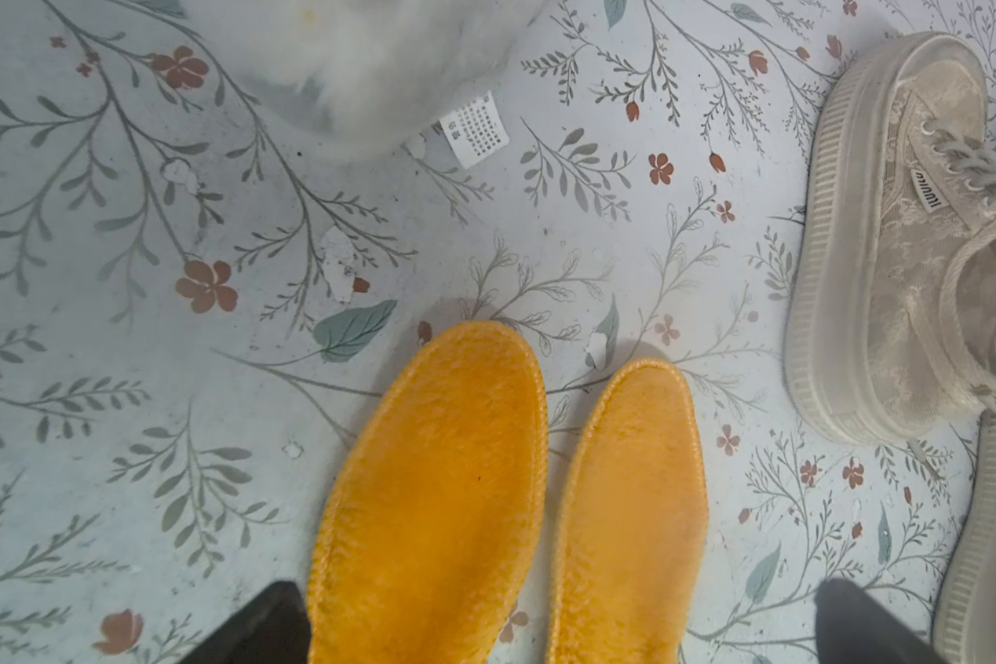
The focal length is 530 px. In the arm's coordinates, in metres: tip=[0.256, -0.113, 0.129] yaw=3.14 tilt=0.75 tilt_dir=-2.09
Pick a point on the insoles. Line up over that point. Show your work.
Insoles: pixel (428, 535)
Spot straight below the gripper: (450, 504)
Gap right in the picture ≈ -0.007 m
Gap up in the picture ≈ -0.009 m
Picture right, in the arm's axes = (cos(yaw), sin(yaw)) = (cos(3.14), sin(3.14)) = (-1.000, 0.002)
Picture up, in the arm's axes = (-sin(yaw), cos(yaw)) = (-0.002, -1.000)
Move = gap right × picture right + gap up × picture up = -0.007 × (-1.000, 0.002) + (-0.009) × (-0.002, -1.000) = (0.007, 0.009) m
Target = tip + move = (0.256, -0.113) + (0.007, 0.009) = (0.263, -0.104) m
Distance to move = √(0.007² + 0.009²) = 0.011 m
Lined up before the move (within 0.02 m)? 0.011 < 0.02, so yes
